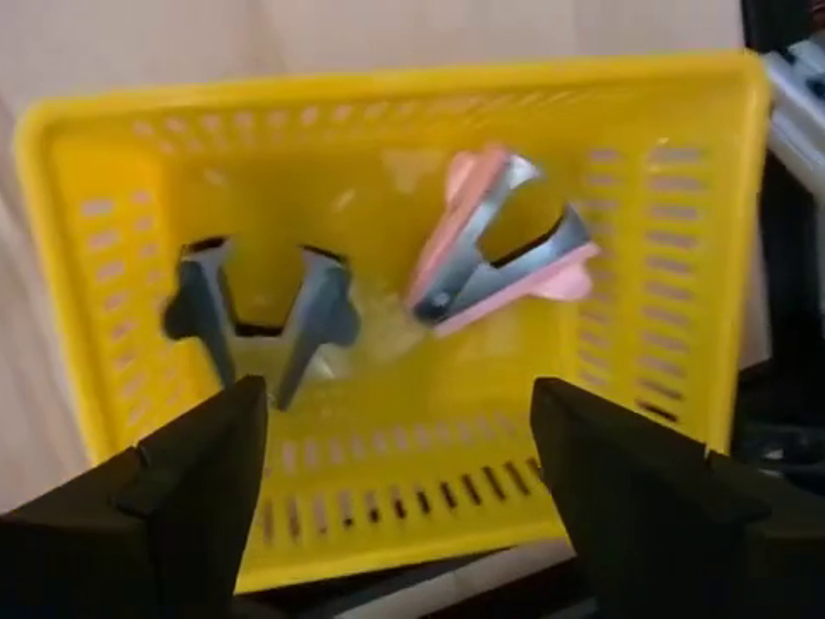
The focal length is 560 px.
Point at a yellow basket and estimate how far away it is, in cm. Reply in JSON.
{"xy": [380, 104], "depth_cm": 11.8}
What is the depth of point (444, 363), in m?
0.19
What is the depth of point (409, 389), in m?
0.19
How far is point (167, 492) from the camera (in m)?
0.06
